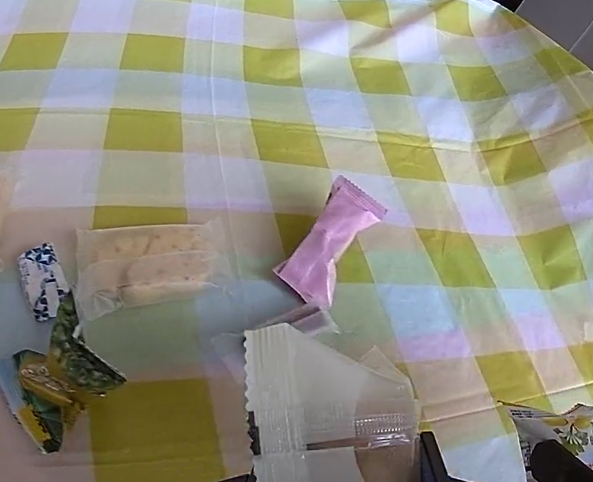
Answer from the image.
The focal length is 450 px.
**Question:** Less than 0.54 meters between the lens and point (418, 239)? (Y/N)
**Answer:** Y.

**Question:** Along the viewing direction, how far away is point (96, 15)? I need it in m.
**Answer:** Approx. 0.366 meters.

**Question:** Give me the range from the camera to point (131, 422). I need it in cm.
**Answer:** Approx. 17.1 centimeters.

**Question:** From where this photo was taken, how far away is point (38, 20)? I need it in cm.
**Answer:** Approx. 34.1 centimeters.

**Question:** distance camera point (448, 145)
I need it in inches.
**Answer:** Approx. 16.3 inches.

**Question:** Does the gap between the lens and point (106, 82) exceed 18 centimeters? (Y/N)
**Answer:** Y.

